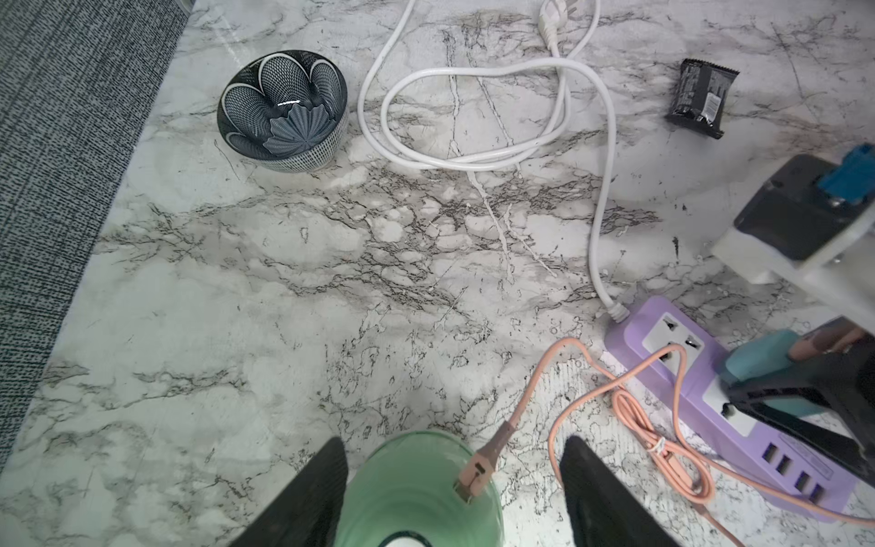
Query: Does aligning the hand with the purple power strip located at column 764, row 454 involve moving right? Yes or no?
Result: yes
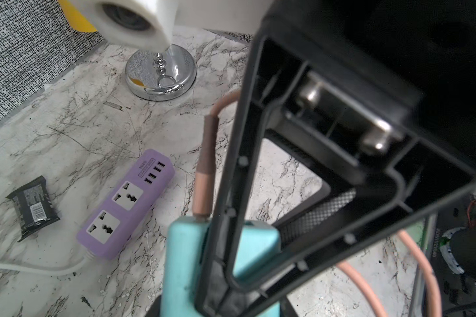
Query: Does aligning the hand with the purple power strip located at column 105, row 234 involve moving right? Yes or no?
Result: no
